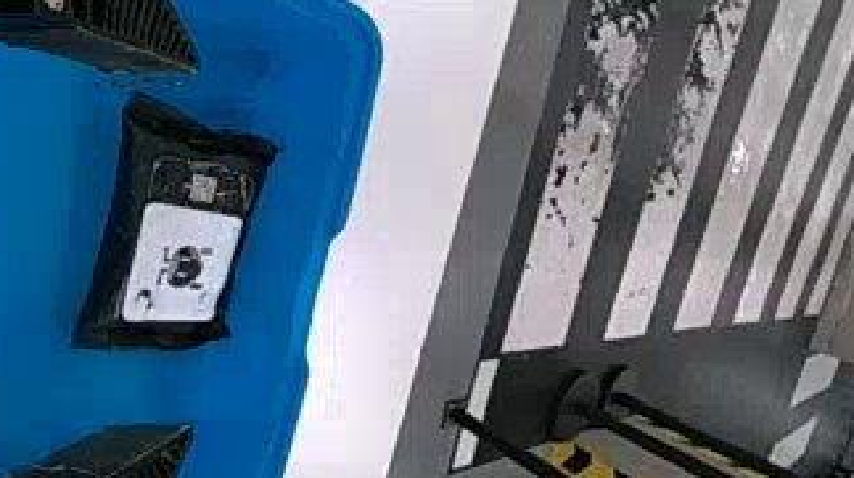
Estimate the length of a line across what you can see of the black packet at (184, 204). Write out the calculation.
Physical size ≈ 12.8 cm
Edge pixels: (153, 346), (202, 126)
Size in pixels = sqrt((202 - 153)^2 + (346 - 126)^2) = 225 px
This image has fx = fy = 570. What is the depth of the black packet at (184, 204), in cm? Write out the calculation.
Distance from the camera = focal length * physical size / size in pixels = 570 * 12.8 / 225 = 32.4 cm
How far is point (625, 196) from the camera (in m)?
2.242
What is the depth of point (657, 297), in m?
2.717
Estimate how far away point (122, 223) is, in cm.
29.5
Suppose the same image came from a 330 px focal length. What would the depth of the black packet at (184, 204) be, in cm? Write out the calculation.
Distance from the camera = focal length * physical size / size in pixels = 330 * 12.8 / 225 = 18.8 cm
